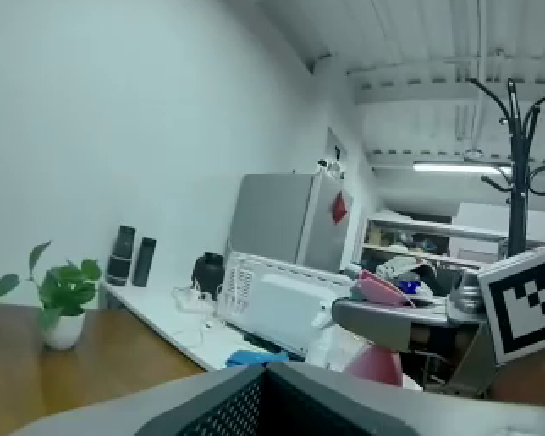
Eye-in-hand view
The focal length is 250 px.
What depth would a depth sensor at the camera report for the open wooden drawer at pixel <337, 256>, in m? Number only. Open wooden drawer not visible.
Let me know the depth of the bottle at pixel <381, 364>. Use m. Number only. 0.21
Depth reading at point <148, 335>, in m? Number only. 0.62
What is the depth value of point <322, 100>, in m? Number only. 2.03
